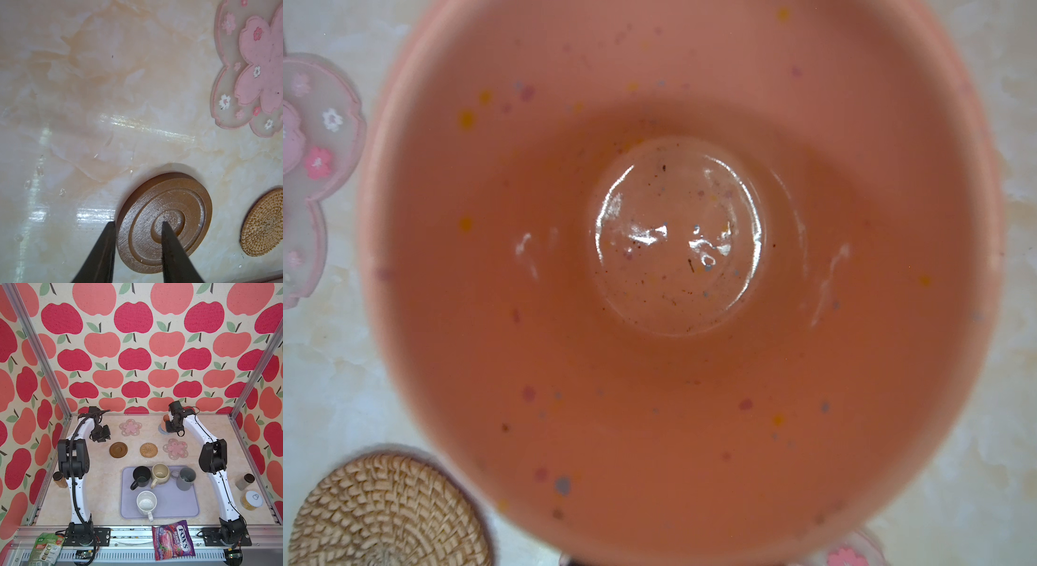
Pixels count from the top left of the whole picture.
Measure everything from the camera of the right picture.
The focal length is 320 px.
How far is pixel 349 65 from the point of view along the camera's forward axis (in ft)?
0.526

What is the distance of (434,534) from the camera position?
0.548 feet

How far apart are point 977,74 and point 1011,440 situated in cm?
15.0

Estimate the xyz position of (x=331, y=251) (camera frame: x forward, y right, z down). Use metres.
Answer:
(0.168, -0.167, -0.015)

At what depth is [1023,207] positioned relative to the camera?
12.8 cm

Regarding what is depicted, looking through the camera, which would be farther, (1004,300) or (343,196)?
(343,196)

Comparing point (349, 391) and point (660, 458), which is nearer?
point (660, 458)

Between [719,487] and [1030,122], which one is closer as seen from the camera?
[719,487]

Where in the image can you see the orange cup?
[674, 293]

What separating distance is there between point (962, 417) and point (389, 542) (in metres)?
0.280

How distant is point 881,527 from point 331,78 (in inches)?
13.05

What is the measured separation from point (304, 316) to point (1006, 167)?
0.342 meters

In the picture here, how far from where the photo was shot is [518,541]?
0.166 metres

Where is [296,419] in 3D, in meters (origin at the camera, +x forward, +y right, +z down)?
(0.178, -0.191, 0.067)

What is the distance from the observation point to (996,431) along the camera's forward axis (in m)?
0.135

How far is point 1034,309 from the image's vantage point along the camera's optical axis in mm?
130

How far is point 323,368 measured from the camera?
17.4 cm

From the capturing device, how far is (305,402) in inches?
6.94
